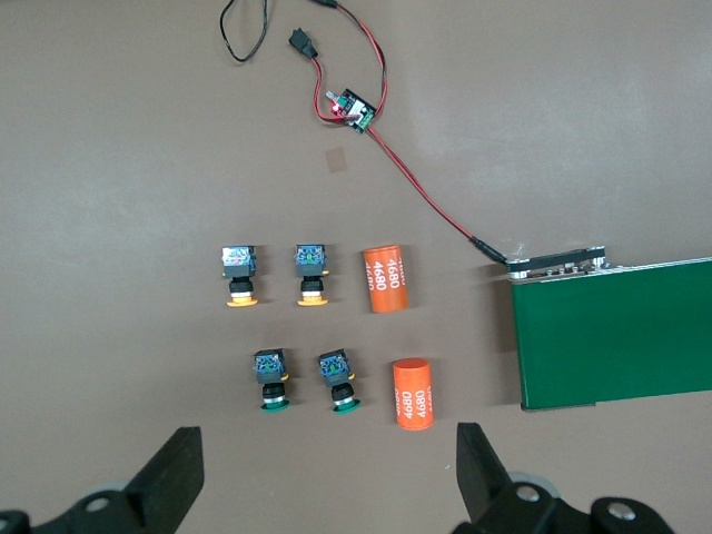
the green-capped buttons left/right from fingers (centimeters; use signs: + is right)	-10.7
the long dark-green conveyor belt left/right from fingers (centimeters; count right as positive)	30.1
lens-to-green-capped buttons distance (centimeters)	56.0
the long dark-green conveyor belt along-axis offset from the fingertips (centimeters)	31.6
